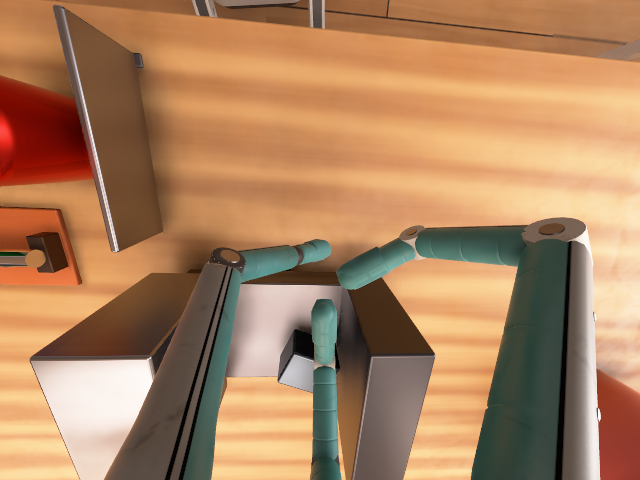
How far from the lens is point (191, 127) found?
20.3cm

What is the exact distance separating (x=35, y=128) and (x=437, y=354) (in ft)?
1.402

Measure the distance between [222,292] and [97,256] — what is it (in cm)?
25.1

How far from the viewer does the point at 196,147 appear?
0.684 ft

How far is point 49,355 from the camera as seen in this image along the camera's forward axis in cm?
11.8

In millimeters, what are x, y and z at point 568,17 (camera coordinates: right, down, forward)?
(927, -830, 850)

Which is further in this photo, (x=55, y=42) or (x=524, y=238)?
(x=55, y=42)

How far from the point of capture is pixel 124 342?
0.424 feet

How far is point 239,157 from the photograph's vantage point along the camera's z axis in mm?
214

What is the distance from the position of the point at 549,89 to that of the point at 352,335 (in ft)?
0.946

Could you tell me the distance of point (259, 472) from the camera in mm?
355

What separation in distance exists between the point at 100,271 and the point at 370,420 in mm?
290

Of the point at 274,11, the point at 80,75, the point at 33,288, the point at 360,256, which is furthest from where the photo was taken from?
the point at 274,11

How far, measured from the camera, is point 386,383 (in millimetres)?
138

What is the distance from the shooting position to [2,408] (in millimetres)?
285

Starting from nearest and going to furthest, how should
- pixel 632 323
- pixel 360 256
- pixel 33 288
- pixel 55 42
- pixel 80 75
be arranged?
pixel 360 256, pixel 80 75, pixel 55 42, pixel 33 288, pixel 632 323

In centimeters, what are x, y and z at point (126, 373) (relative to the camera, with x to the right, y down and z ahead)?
(-10.4, 7.2, 12.3)

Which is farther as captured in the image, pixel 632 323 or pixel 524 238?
pixel 632 323

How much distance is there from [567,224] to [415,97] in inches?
7.40

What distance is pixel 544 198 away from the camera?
24.6cm

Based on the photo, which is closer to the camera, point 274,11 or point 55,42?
point 55,42

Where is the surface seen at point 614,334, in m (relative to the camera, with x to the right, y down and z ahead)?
(0.406, 0.130, 0.314)

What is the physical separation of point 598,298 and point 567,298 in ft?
1.281
